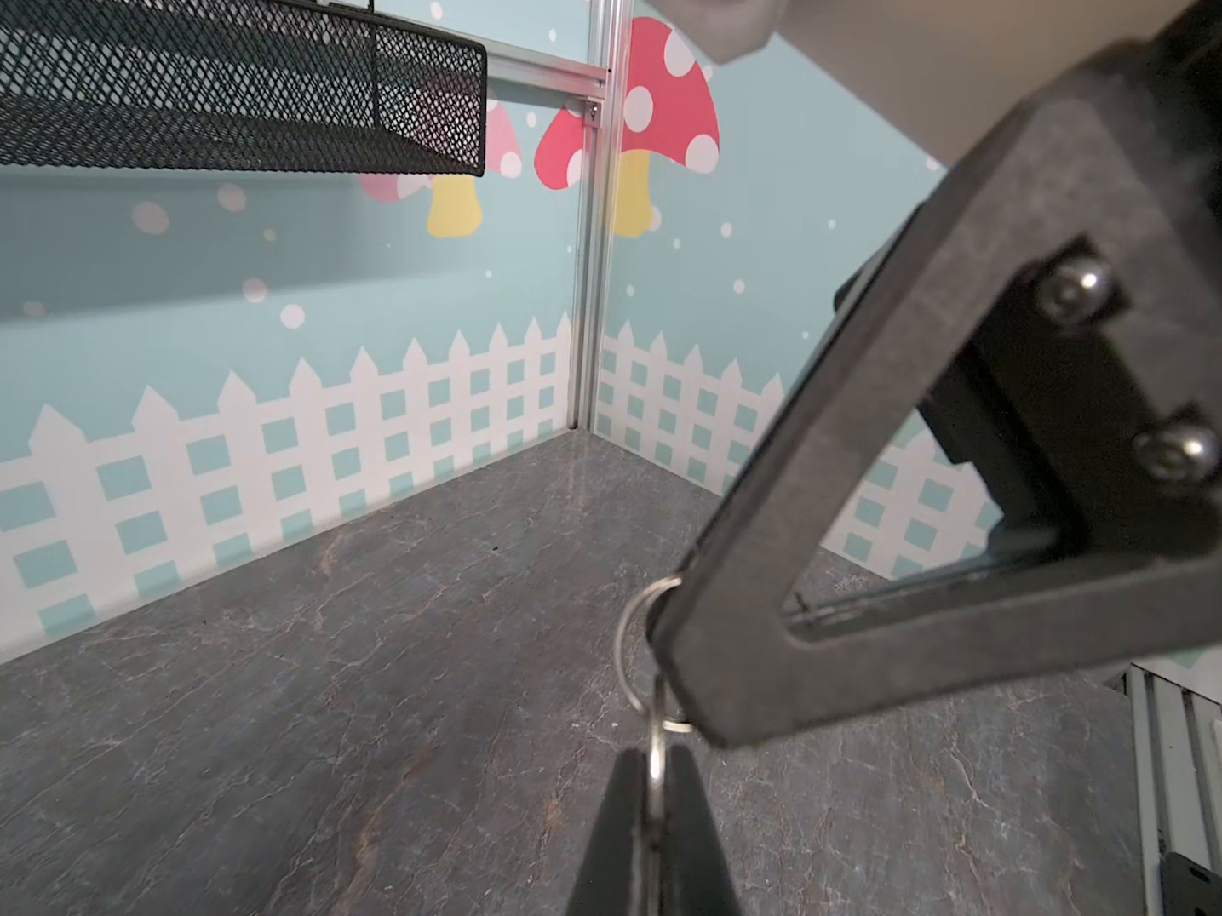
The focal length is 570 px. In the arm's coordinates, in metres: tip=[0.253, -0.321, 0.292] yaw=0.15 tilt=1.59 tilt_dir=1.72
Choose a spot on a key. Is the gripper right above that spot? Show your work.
Key: pixel (656, 761)
Spot straight below the gripper: (644, 787)
Offset right in the image ≈ 0.000 m
Offset up in the image ≈ -0.007 m, after correcting for the viewing angle (in raw pixels, the point is above the landing spot)
Image right, in the arm's axes = (cos(yaw), sin(yaw)) = (cos(0.15), sin(0.15)) = (0.989, 0.149)
Image up, in the arm's axes = (-sin(yaw), cos(yaw)) = (-0.149, 0.989)
Move = offset right · image right + offset up · image up = 0.000 · (0.989, 0.149) + (-0.007) · (-0.149, 0.989) = (0.001, -0.007) m
Target = tip + move = (0.253, -0.321) + (0.001, -0.007) = (0.254, -0.328) m
Length of the move = √(0.001² + (-0.007)²) = 0.007 m
Lined up (within 0.02 m)? 0.007 < 0.02, so yes
